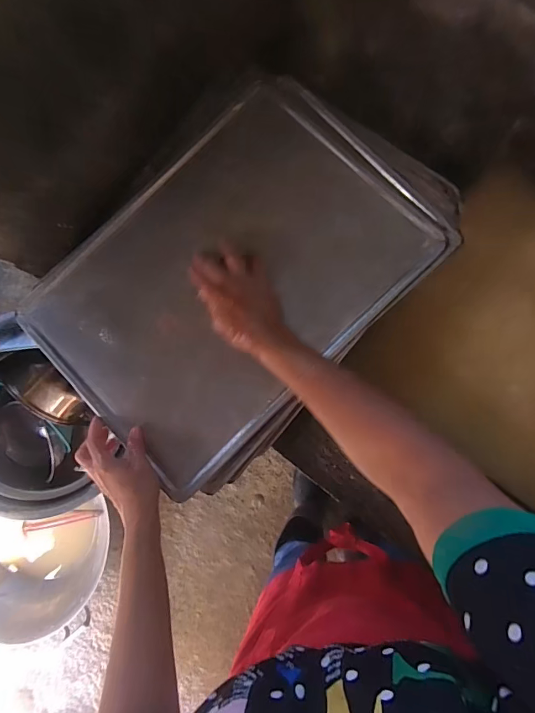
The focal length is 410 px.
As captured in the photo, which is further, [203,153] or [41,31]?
[203,153]

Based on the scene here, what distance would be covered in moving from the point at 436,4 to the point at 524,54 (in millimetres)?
143

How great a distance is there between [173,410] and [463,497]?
326 millimetres

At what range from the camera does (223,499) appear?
1.28m

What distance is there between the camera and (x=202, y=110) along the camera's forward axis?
1.991ft

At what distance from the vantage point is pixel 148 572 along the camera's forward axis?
0.43 meters

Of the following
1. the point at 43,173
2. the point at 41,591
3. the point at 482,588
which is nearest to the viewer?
the point at 482,588

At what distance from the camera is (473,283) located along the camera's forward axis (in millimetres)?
579

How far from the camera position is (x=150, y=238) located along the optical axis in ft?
1.71

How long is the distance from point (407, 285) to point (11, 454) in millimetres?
973

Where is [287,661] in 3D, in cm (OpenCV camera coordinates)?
(1.4, 22.7, 31.2)

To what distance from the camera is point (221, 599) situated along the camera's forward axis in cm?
124.0

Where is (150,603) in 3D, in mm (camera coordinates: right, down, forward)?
(-119, 249, 418)

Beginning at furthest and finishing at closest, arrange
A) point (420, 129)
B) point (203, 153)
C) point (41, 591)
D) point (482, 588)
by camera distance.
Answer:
point (41, 591)
point (420, 129)
point (203, 153)
point (482, 588)

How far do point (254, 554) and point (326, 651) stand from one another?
1.05 meters

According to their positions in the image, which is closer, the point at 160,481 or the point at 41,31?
the point at 41,31

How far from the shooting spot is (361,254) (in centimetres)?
51.5

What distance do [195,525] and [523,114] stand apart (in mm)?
1254

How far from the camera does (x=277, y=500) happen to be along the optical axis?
1.26m

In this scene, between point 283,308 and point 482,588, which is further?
point 283,308

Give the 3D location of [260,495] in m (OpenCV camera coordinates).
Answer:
(-0.022, 0.423, 1.265)

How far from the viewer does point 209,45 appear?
0.55 metres

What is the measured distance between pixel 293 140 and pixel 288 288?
19.3 cm
